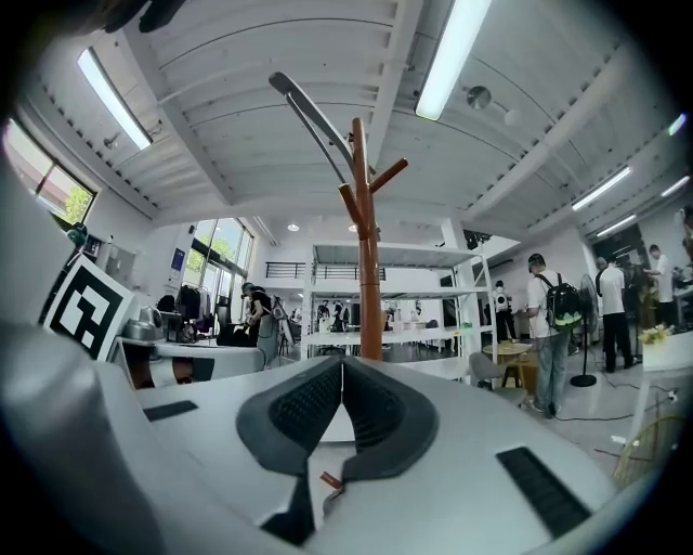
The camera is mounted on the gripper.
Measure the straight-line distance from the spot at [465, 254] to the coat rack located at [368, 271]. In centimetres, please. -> ~192.6 cm
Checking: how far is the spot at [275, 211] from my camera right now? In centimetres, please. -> ~219.3 cm
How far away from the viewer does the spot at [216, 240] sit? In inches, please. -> ~176.2 in
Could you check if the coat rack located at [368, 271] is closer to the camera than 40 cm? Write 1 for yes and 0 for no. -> 1
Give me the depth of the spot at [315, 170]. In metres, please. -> ~1.838 m
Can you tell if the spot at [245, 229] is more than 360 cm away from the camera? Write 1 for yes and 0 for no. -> 1
